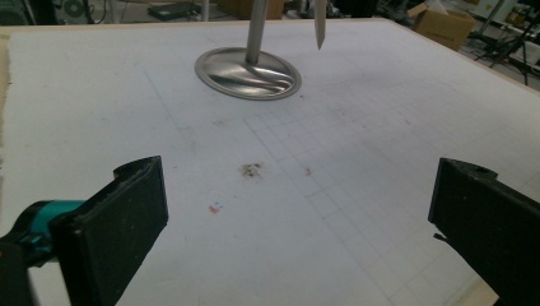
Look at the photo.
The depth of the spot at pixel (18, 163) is 21.9 centimeters.
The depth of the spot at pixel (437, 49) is 65.1 centimeters.
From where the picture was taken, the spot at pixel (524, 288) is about 6.1 centimeters away.
